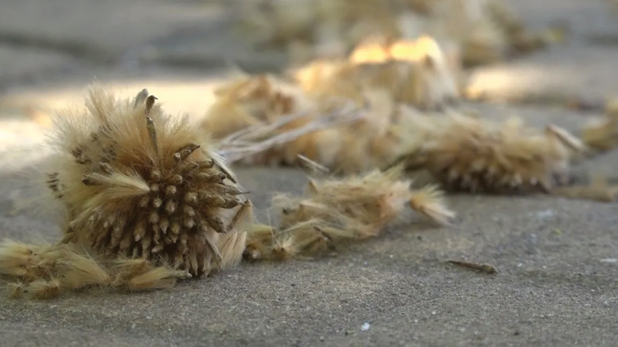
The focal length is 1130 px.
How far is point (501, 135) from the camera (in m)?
0.185
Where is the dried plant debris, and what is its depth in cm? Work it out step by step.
Position in the image: (145, 186)
Endpoints: (57, 123), (239, 254)
Span in the image = √((239 − 57)² + (254 − 123)²) = 224 px
True span ≈ 2.8 cm
Depth = focal length × true span ÷ span in the image = 1130 × 2.8 ÷ 224 = 14.1 cm
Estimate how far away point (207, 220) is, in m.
0.141
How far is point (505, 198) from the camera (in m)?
0.182
